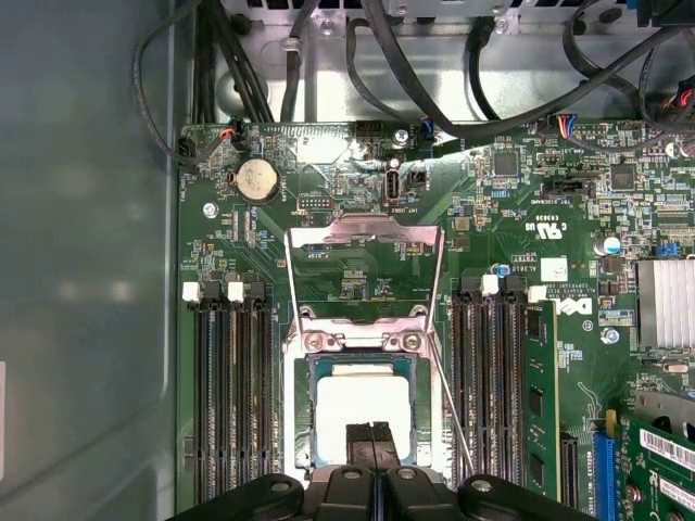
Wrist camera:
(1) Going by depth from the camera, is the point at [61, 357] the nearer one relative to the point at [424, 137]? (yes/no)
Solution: yes
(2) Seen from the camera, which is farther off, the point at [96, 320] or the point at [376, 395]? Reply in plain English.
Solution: Between the point at [96, 320] and the point at [376, 395], the more distant from the lens is the point at [376, 395].
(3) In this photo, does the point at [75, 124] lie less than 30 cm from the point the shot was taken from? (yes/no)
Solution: yes
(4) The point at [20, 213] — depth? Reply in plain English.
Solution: The point at [20, 213] has a depth from the camera of 11.2 cm.
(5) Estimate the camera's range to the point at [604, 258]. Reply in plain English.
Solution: The distance from the camera to the point at [604, 258] is 20.9 cm.
